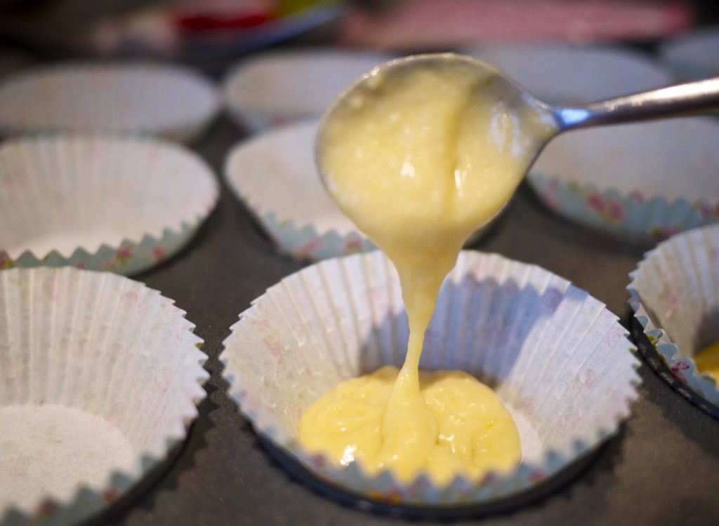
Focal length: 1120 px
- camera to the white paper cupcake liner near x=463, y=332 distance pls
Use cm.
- 19.4 cm
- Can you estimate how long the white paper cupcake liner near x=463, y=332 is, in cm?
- 6.9 cm
